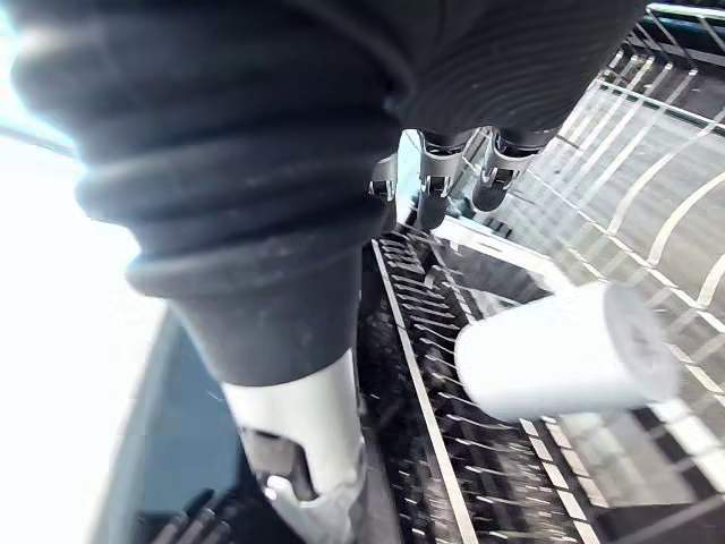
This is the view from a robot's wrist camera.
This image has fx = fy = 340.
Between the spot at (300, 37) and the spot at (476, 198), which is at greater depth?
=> The spot at (476, 198).
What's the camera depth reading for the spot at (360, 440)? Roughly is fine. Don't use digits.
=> Eighty-three millimetres.
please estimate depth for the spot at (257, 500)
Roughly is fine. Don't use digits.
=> One hundred seventy-four millimetres.
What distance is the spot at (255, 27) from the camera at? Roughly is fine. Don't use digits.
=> Thirty-six millimetres.
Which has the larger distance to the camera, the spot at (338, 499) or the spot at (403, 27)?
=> The spot at (338, 499).
